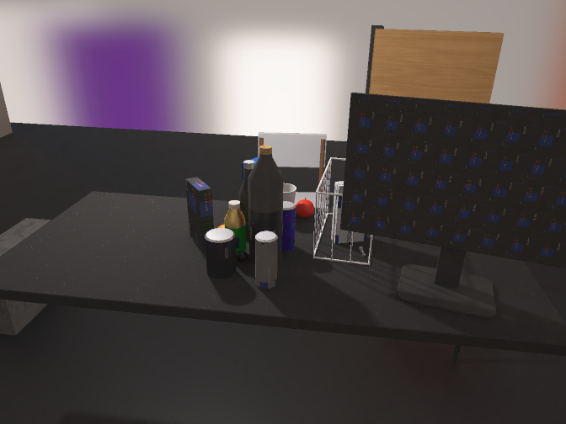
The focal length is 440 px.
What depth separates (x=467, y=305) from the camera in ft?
3.303

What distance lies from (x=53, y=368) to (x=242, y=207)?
4.819ft

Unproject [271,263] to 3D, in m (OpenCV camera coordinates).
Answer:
(-0.027, 0.121, 1.042)

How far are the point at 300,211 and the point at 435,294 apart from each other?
51.6 cm

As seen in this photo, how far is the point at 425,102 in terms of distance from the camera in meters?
0.919

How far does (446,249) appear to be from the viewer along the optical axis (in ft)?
3.409

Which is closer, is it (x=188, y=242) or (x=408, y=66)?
(x=188, y=242)

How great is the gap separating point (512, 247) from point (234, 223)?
659 mm

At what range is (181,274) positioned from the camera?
1124 mm

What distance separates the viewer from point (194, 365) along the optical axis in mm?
2112

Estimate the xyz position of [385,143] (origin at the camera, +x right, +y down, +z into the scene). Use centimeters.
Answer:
(22.7, -15.2, 98.1)

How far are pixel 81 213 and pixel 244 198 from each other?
1.907 feet

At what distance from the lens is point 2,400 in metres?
1.917

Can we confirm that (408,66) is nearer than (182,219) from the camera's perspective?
No

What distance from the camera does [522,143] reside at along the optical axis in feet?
2.907

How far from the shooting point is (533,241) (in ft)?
3.127

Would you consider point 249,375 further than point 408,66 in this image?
No
